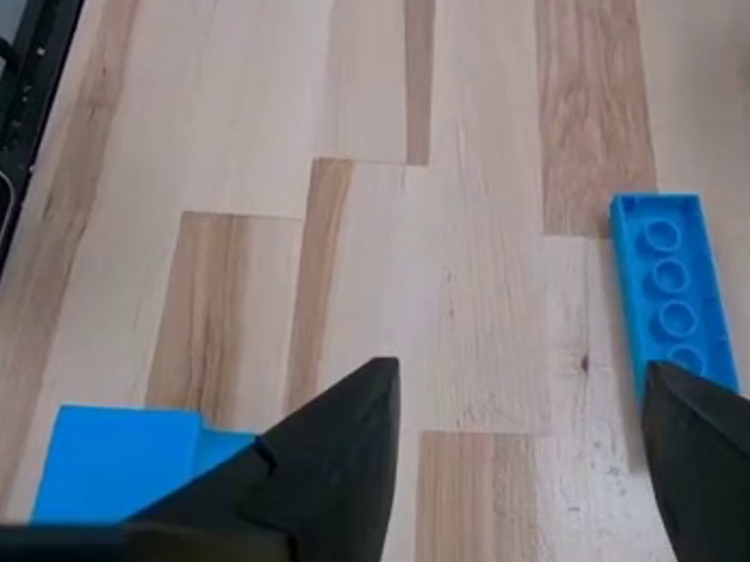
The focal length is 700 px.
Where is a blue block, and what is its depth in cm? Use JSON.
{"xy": [669, 287], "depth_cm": 24.8}
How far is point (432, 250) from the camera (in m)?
0.25
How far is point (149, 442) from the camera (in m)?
0.19
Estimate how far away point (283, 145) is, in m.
0.27
